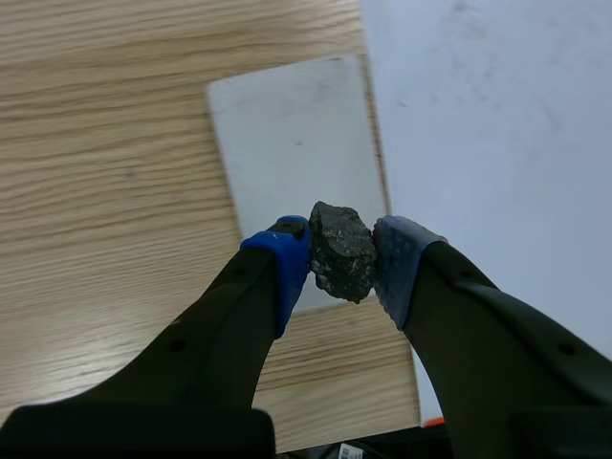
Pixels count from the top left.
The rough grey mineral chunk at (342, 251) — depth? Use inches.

5 in

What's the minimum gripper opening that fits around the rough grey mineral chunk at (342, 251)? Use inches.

1 in

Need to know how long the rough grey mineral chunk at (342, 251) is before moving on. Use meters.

0.03 m

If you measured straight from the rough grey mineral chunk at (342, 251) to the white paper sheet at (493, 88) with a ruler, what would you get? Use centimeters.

10 cm

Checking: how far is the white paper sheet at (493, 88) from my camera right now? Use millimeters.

164 mm

